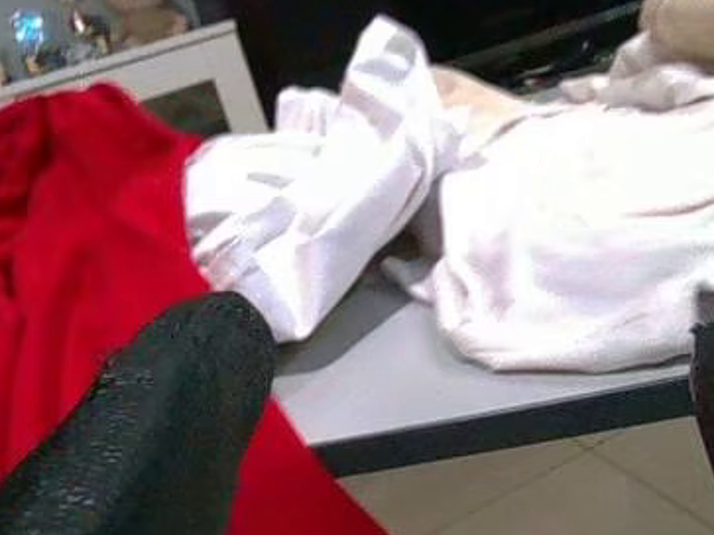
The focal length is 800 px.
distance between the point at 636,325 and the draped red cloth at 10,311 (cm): 27.3
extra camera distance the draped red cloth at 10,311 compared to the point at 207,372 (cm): 29.1
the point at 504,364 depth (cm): 30.4
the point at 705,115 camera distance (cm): 46.3
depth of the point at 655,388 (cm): 27.1
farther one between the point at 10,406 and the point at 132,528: point at 10,406
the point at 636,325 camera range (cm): 28.9
